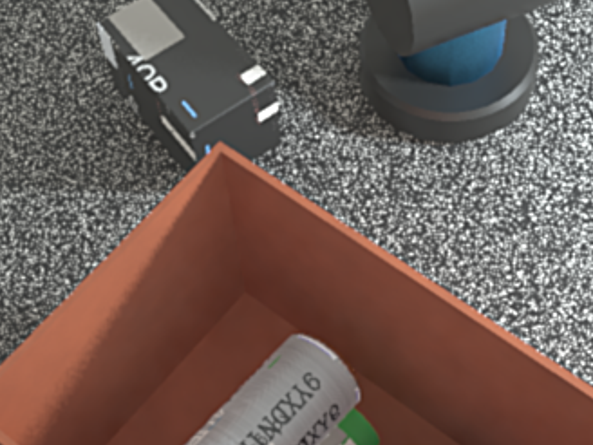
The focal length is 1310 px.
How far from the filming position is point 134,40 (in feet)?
2.918

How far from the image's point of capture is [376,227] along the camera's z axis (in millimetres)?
891

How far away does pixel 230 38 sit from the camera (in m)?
0.886

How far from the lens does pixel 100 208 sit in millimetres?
909

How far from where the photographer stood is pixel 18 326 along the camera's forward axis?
34.06 inches

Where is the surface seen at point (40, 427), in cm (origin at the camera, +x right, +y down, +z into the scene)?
(-14.2, 11.4, 72.8)

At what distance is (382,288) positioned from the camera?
0.712 m

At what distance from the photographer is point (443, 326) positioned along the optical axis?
0.695 m

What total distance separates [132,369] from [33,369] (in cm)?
11.1

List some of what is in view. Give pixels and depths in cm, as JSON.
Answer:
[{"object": "box", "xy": [188, 76], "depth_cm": 87.1}]

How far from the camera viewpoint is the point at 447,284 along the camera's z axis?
2.841ft

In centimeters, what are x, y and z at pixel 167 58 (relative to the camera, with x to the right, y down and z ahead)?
(-8.7, -11.0, 88.0)
